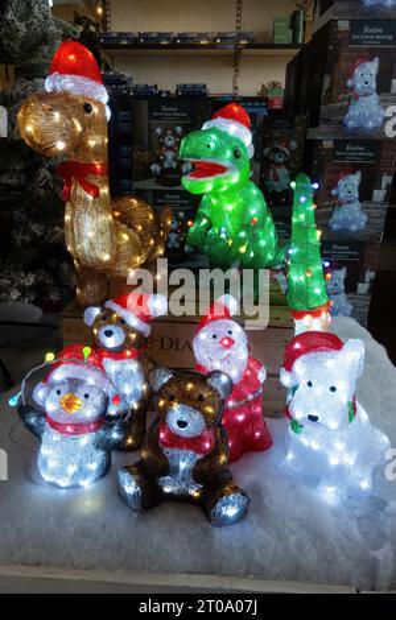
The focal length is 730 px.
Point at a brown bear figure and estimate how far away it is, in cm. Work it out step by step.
Pixel: (127, 358)
Edge pixels: (124, 294), (131, 450)
Size in the image = √((131 - 124)² + (450 - 294)²) = 156 px
Real size ≈ 22.6 cm
Distance from the camera = focal length × real size / size in the image = 730 × 22.6 / 156 = 105.8 cm
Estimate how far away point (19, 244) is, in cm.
135.0
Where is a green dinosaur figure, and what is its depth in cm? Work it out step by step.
Pixel: (229, 195)
Edge pixels: (213, 118), (244, 268)
Size in the image = √((244 - 213)² + (268 - 118)²) = 153 px
Real size ≈ 24.8 cm
Distance from the camera = focal length × real size / size in the image = 730 × 24.8 / 153 = 118.3 cm
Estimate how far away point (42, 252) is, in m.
1.437
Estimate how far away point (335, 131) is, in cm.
152.4
